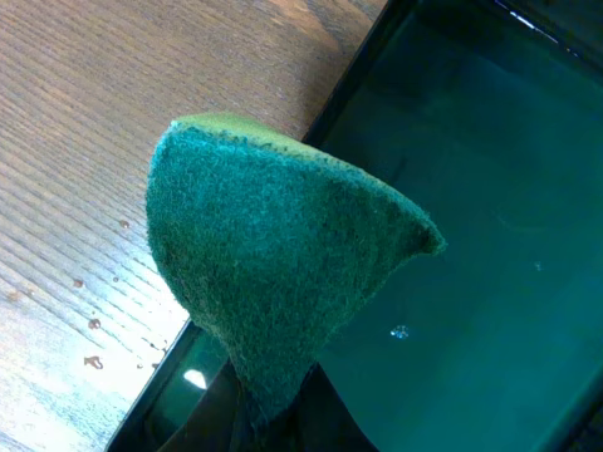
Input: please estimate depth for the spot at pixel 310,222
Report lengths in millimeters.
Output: ~75 millimeters
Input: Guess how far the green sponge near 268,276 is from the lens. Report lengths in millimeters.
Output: ~75 millimeters
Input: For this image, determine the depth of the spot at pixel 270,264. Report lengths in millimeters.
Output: ~75 millimeters
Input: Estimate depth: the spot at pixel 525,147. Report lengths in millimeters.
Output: ~192 millimeters
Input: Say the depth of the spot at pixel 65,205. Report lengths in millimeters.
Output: ~189 millimeters
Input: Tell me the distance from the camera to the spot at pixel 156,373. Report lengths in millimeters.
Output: ~190 millimeters
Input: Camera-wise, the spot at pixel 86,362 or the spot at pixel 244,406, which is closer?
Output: The spot at pixel 244,406
